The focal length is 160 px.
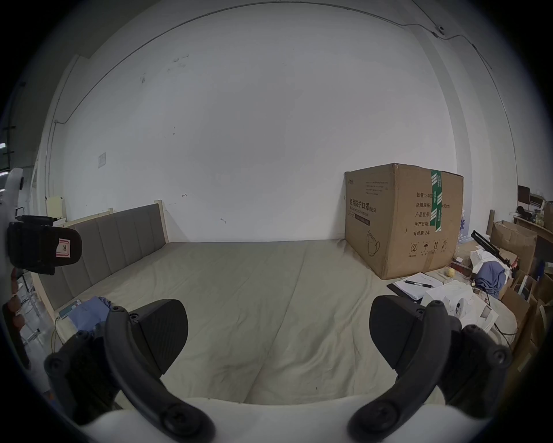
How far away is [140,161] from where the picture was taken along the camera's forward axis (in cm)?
114.2

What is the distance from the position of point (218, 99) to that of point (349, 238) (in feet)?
4.81

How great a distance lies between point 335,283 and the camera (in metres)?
0.62

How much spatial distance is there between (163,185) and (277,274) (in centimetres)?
122.0

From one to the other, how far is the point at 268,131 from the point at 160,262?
1147mm

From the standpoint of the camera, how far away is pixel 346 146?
1.04 m

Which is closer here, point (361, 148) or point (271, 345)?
point (271, 345)

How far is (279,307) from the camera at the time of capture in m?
0.51

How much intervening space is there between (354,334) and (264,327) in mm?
262

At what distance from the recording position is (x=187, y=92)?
39.51 inches

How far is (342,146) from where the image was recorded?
1043 millimetres

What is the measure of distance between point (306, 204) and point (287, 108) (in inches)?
28.82

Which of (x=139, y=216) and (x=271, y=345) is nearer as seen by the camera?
(x=271, y=345)

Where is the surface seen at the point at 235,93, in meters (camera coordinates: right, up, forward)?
(-0.316, 1.005, 1.001)

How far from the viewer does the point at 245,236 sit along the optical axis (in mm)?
1229

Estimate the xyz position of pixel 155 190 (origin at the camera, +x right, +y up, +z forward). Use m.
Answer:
(-1.081, 0.281, 1.198)

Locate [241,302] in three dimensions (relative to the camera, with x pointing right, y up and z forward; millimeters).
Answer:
(-124, -289, 539)

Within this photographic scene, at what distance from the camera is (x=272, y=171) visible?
1124mm

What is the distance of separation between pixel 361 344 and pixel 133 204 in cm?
196.9

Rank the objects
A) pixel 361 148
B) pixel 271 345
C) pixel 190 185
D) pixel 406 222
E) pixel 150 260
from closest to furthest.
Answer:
pixel 271 345
pixel 406 222
pixel 150 260
pixel 361 148
pixel 190 185

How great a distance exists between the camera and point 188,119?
1.06 meters

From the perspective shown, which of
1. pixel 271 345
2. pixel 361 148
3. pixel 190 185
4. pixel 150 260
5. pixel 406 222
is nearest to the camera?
pixel 271 345
